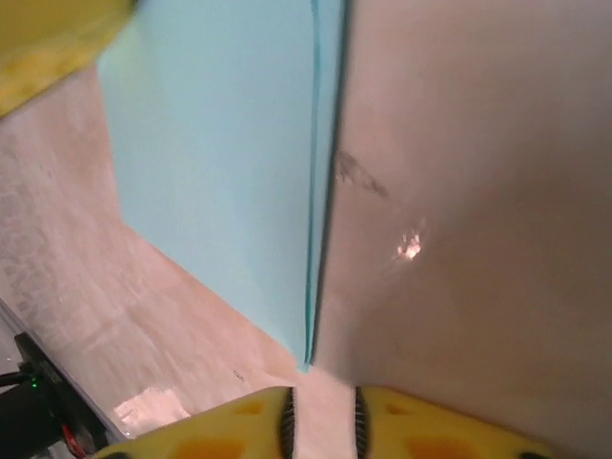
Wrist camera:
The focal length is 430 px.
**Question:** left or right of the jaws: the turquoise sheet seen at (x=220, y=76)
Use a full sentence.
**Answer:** In the photo, the turquoise sheet seen at (x=220, y=76) is found to the left of the gripper.

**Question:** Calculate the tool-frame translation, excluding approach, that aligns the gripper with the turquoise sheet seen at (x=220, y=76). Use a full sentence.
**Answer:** It's 22 mm left and 65 mm up in the gripper's frame.

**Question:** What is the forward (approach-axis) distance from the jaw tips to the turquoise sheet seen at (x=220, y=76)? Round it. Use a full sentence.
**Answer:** Projected onto the approach axis, the distance from the fingertips to the turquoise sheet seen at (x=220, y=76) comes to 1 inch.

